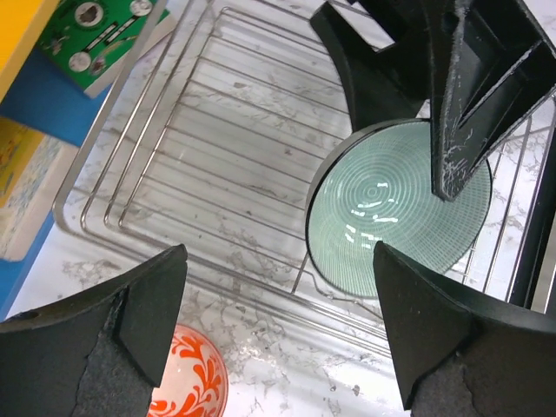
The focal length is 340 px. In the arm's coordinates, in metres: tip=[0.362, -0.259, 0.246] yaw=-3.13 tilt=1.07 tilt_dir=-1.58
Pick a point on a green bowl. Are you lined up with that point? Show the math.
Green bowl: at (371, 195)
Spot straight below the gripper: (276, 265)
Offset right in the image ≈ 0.055 m
Offset up in the image ≈ 0.035 m
Image right, in the arm's axes = (cos(yaw), sin(yaw)) = (cos(-3.13), sin(-3.13)) = (-1.000, -0.012)
Image up, in the arm's axes = (-sin(yaw), cos(yaw)) = (0.012, -1.000)
Move = offset right · image right + offset up · image up = 0.055 · (-1.000, -0.012) + 0.035 · (0.012, -1.000) = (-0.055, -0.036) m
Goal = tip + move = (0.362, -0.259) + (-0.055, -0.036) = (0.307, -0.295) m
Distance to move = √((-0.055)² + (-0.036)²) = 0.066 m
Lined up (within 0.02 m)? 0.066 ≥ 0.02, so no
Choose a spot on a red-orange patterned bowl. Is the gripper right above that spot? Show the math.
Red-orange patterned bowl: at (194, 387)
Spot straight below the gripper: (276, 265)
Offset right in the image ≈ -0.083 m
Offset up in the image ≈ -0.120 m
Image right, in the arm's axes = (cos(yaw), sin(yaw)) = (cos(-3.13), sin(-3.13)) = (-1.000, -0.012)
Image up, in the arm's axes = (-sin(yaw), cos(yaw)) = (0.012, -1.000)
Move = offset right · image right + offset up · image up = -0.083 · (-1.000, -0.012) + (-0.120) · (0.012, -1.000) = (0.082, 0.121) m
Goal = tip + move = (0.362, -0.259) + (0.082, 0.121) = (0.444, -0.138) m
Distance to move = √(0.082² + 0.121²) = 0.146 m
Lined up (within 0.02 m)? 0.146 ≥ 0.02, so no
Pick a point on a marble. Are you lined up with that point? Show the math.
Marble: at (257, 119)
Spot straight below the gripper: (276, 265)
Offset right in the image ≈ -0.022 m
Offset up in the image ≈ 0.170 m
Image right, in the arm's axes = (cos(yaw), sin(yaw)) = (cos(-3.13), sin(-3.13)) = (-1.000, -0.012)
Image up, in the arm's axes = (-sin(yaw), cos(yaw)) = (0.012, -1.000)
Move = offset right · image right + offset up · image up = -0.022 · (-1.000, -0.012) + 0.170 · (0.012, -1.000) = (0.024, -0.170) m
Goal = tip + move = (0.362, -0.259) + (0.024, -0.170) = (0.386, -0.429) m
Distance to move = √(0.024² + (-0.170)²) = 0.172 m
Lined up (within 0.02 m)? 0.172 ≥ 0.02, so no
